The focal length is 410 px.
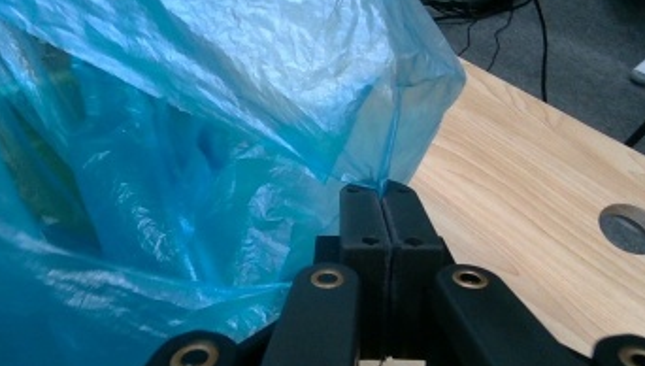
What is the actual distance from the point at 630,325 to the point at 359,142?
0.980ft

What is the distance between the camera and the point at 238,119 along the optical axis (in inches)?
5.04

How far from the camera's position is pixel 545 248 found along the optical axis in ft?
1.099

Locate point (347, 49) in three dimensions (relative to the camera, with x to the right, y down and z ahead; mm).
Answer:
(8, -39, 123)

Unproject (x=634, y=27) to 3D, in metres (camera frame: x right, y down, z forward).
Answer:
(1.113, -0.555, 1.439)

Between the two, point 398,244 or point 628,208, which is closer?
point 398,244

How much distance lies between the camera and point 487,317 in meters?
0.060

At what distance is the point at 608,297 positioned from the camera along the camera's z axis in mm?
306

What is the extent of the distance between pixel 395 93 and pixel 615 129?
1348 mm

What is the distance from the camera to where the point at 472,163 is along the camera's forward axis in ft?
1.291

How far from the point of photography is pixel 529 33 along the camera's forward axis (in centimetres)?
146.8

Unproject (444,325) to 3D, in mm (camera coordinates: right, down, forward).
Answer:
(20, 23, 66)

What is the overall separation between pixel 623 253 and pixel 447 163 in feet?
0.534

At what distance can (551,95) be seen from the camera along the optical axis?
4.183ft

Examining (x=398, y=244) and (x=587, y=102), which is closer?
(x=398, y=244)

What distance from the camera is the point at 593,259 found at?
32.5 cm

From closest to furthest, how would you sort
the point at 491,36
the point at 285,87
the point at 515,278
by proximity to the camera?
the point at 285,87 < the point at 515,278 < the point at 491,36

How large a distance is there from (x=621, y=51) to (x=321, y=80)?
166.1 centimetres

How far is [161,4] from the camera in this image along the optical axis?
0.415ft

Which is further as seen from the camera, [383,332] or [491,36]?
[491,36]

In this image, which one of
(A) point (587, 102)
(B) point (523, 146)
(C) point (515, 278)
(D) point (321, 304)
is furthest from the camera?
(A) point (587, 102)

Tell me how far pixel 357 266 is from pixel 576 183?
37.0 centimetres

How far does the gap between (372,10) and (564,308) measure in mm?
288
